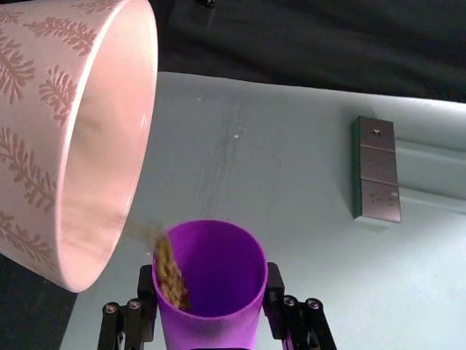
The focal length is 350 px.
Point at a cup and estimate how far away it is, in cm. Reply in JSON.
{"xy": [30, 94], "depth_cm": 10.5}
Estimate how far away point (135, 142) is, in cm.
22.5
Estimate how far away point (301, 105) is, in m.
0.905
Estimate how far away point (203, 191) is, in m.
0.786
